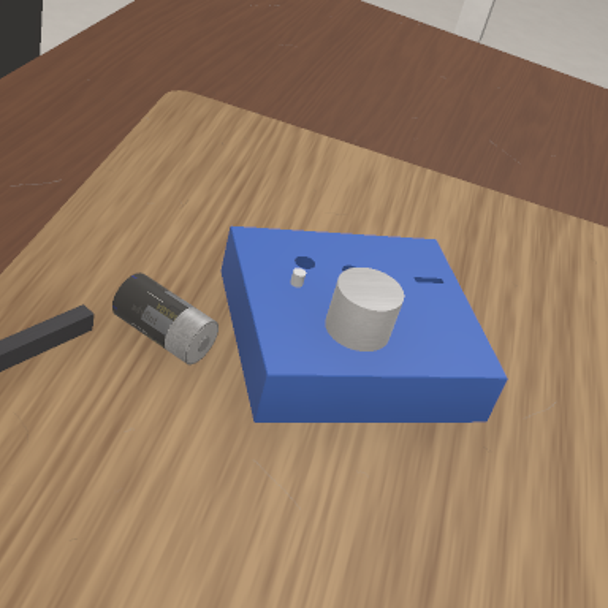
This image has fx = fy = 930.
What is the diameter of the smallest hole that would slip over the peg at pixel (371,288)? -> 3.4cm
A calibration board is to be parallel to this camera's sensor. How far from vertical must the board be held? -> 38 deg
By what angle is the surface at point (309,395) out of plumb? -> 0 deg
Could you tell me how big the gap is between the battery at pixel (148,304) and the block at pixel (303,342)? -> 1.3cm
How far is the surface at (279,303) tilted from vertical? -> 90 deg
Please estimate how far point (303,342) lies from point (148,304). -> 8.1cm
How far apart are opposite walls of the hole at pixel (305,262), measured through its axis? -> 1.2cm
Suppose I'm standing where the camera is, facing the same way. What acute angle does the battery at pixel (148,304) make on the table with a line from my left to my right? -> 35 deg
